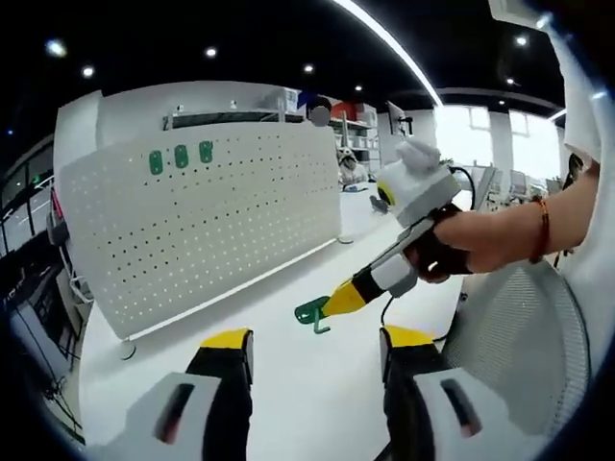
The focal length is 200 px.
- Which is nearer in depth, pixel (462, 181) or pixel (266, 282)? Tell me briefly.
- Between pixel (462, 181) and pixel (266, 282), the one that comes first in depth is pixel (266, 282).
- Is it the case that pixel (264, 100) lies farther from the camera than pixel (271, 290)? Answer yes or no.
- yes
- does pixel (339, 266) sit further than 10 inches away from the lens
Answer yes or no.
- yes
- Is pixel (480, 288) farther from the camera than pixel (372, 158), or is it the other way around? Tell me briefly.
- As for pixel (480, 288) and pixel (372, 158), the farther away is pixel (372, 158).
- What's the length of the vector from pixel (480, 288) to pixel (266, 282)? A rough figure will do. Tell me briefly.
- The distance separating pixel (480, 288) and pixel (266, 282) is roughly 18 inches.
